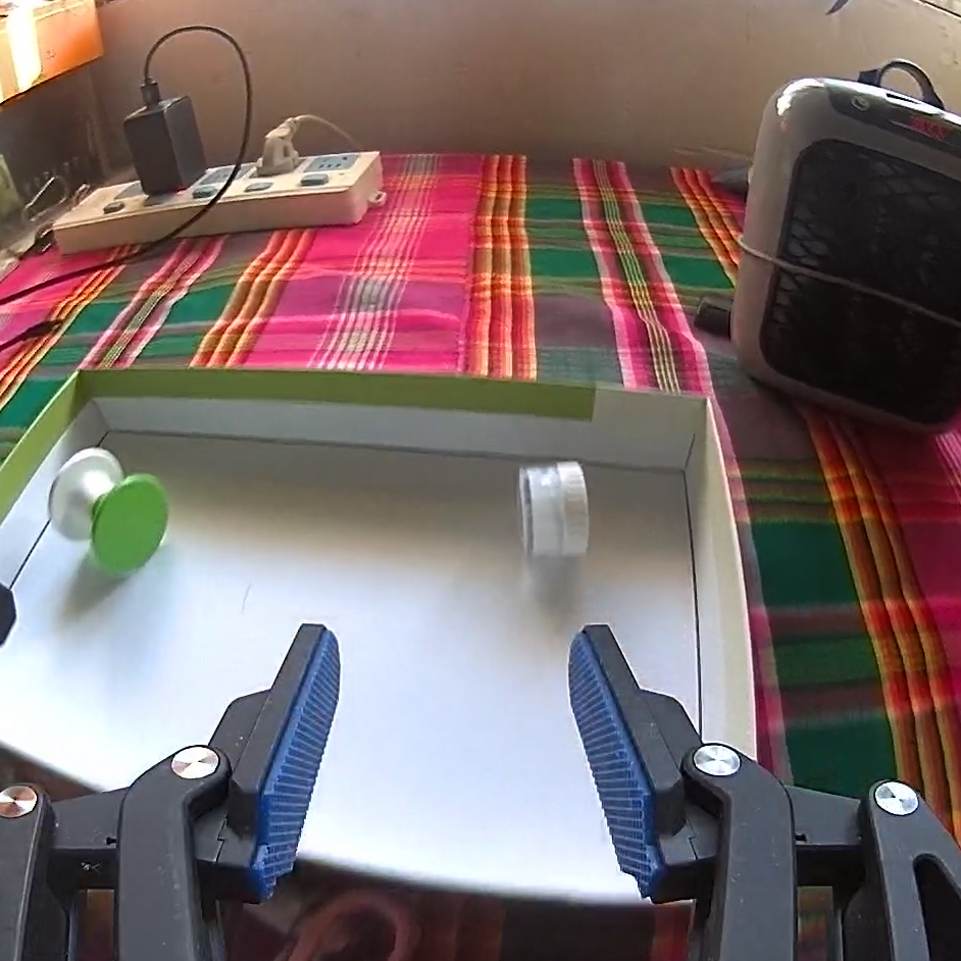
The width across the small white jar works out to 1.9 centimetres.
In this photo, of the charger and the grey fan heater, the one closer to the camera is the grey fan heater.
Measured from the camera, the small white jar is 17.5 centimetres away.
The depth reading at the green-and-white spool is 17.7 centimetres.
